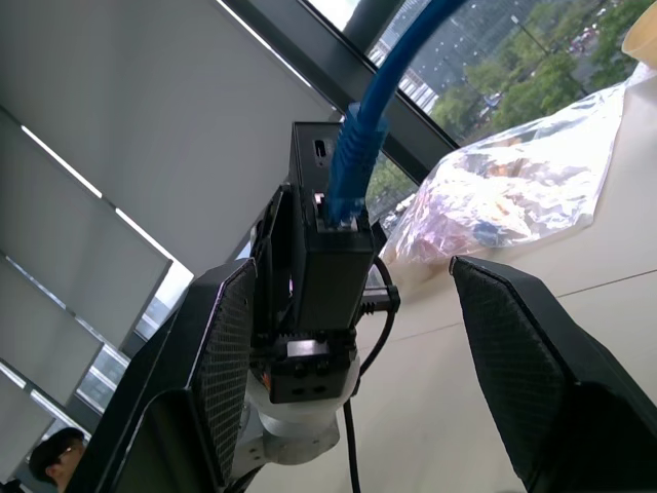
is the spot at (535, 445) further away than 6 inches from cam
No
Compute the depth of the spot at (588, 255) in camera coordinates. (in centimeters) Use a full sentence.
The camera sees the spot at (588, 255) at a depth of 35.7 centimeters.
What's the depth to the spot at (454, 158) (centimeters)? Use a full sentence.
Seen from the camera, the spot at (454, 158) lies at a depth of 59.7 centimeters.
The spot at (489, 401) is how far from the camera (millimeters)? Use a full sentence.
The estimated depth of the spot at (489, 401) from the camera is 85 millimeters.
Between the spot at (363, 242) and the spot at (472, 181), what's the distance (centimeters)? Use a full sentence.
The vector from the spot at (363, 242) to the spot at (472, 181) has a length of 46.5 centimeters.
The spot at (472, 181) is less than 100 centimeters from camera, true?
Yes
